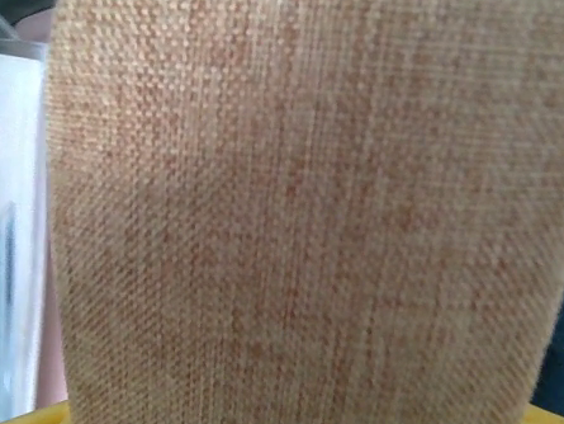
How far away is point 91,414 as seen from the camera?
60 mm

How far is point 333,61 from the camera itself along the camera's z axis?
5.0 centimetres

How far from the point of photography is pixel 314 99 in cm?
5.0

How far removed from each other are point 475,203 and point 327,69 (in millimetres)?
20

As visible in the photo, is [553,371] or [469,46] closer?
[469,46]

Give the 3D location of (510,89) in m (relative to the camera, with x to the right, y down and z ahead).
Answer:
(0.023, -0.012, 0.050)

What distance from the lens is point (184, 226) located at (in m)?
0.053

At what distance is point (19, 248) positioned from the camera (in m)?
0.188

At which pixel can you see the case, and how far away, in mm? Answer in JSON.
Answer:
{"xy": [325, 215], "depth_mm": 52}

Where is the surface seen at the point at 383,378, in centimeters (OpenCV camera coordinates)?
(1.1, 1.8, 5.4)

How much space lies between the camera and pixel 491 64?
5.0cm

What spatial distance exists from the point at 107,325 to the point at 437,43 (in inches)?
1.83

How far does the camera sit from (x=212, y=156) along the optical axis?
0.169 feet

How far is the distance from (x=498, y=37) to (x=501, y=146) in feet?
0.035

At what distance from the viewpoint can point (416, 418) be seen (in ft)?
0.180

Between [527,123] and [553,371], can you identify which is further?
[553,371]
